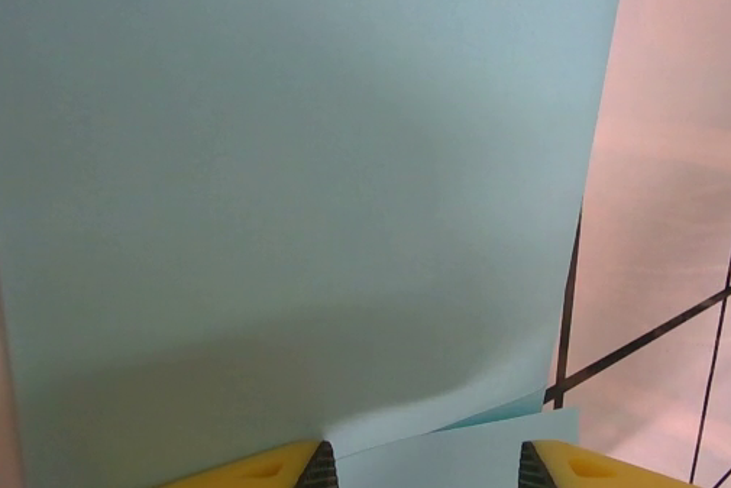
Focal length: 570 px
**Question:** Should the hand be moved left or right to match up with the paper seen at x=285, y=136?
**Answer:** Left.

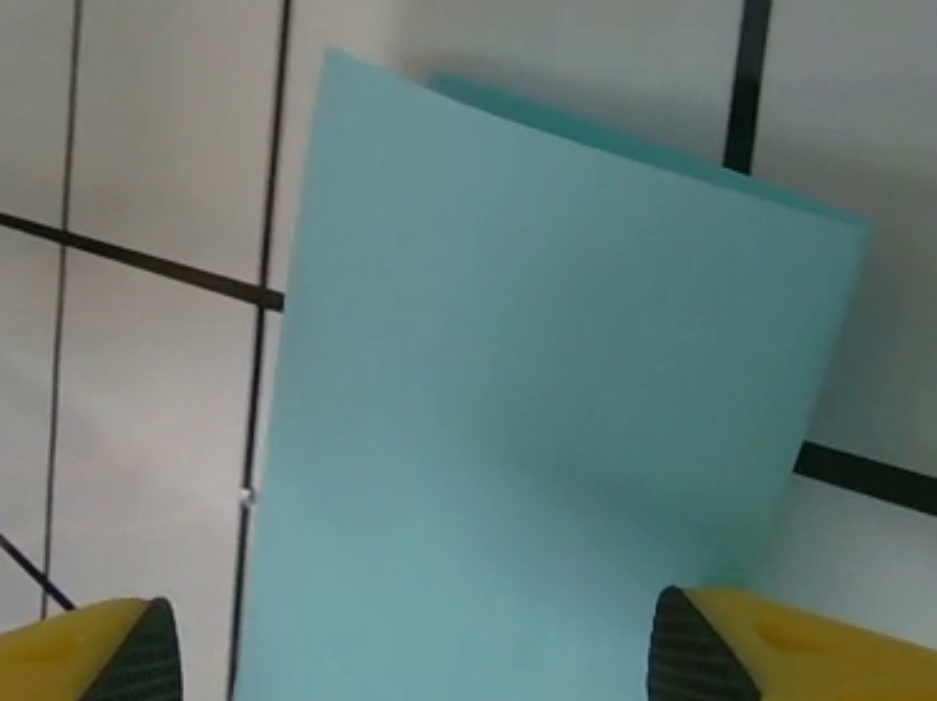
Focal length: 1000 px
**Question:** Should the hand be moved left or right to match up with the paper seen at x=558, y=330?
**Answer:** Right.

